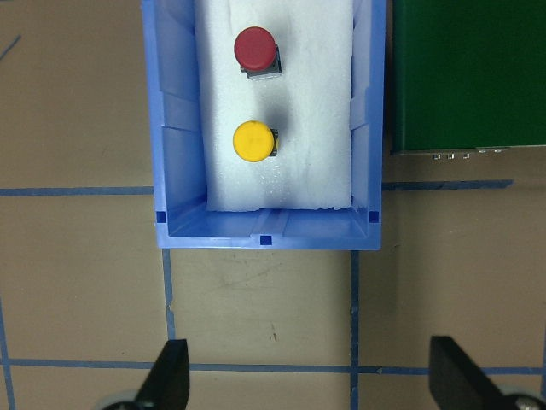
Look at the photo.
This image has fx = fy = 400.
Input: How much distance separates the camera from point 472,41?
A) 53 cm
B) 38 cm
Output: B
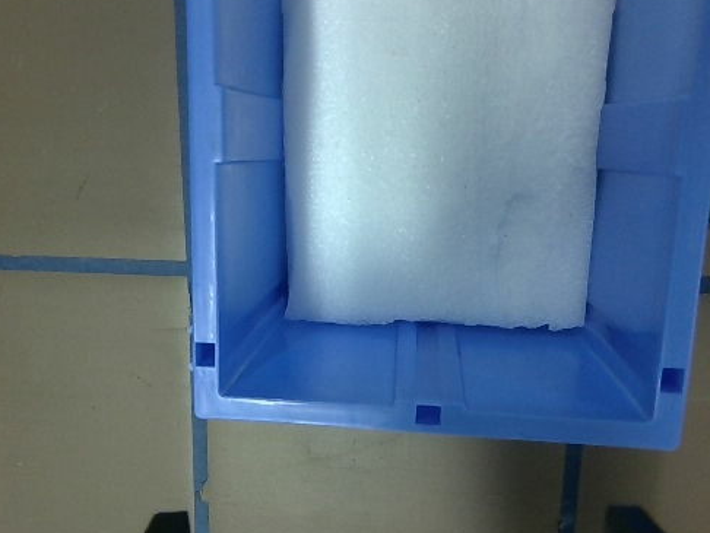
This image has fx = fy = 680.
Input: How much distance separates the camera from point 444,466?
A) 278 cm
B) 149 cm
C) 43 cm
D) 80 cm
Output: C
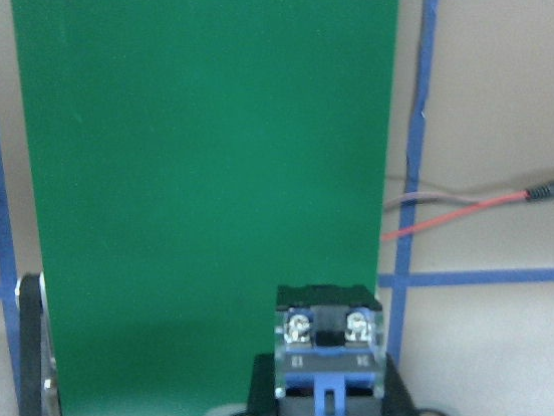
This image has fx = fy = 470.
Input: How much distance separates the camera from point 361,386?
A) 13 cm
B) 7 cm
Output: A
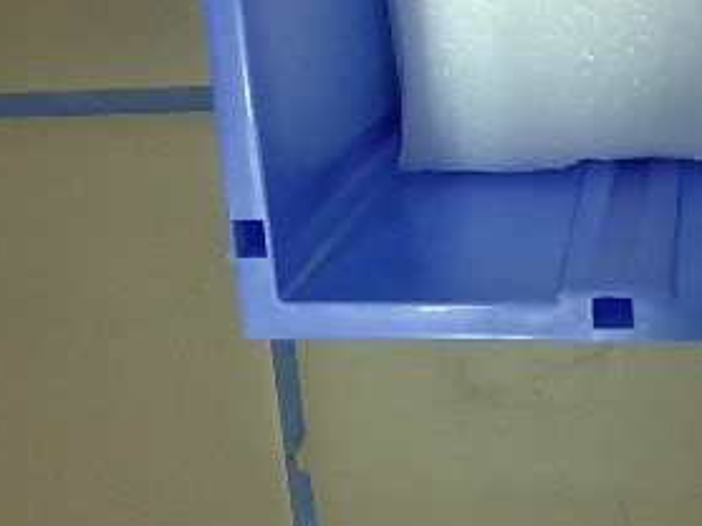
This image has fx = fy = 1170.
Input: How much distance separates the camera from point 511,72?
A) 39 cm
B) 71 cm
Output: A
